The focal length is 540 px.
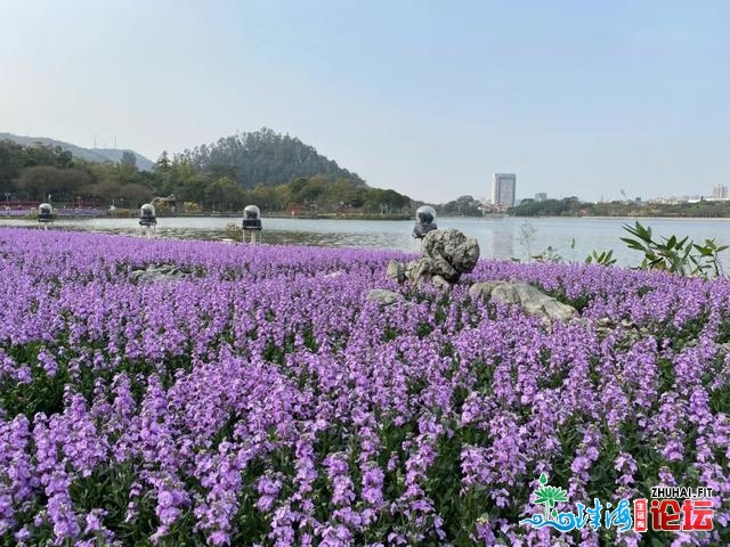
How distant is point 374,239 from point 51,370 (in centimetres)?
3805

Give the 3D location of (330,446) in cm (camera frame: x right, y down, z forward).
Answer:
(-28, 139, 438)

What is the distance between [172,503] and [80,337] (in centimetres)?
463

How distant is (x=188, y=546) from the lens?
3.22m

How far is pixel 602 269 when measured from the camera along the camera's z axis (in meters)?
13.4

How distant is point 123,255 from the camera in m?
15.2

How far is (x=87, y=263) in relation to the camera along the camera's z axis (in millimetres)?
13727

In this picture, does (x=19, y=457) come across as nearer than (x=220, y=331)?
Yes

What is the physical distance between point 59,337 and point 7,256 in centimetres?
1110

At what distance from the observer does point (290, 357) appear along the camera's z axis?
232 inches

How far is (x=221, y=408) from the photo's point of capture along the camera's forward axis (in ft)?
15.3

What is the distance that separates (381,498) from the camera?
3209 mm

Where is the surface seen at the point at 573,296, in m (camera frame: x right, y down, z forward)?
(4.41, 0.50, 11.53)

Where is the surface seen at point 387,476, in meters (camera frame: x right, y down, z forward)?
(0.16, 1.50, 4.00)

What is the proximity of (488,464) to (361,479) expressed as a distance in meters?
0.87

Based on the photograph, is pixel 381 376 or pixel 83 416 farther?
pixel 381 376

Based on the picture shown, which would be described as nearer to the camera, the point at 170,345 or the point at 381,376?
the point at 381,376

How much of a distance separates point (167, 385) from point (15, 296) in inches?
183

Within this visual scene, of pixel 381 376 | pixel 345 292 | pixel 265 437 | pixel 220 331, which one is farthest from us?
pixel 345 292

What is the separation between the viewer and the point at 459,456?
13.5 ft

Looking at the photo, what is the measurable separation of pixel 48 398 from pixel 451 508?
13.7 feet

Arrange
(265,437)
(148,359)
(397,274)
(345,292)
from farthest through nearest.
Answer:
(397,274) → (345,292) → (148,359) → (265,437)

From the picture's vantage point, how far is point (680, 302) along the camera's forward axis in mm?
9617
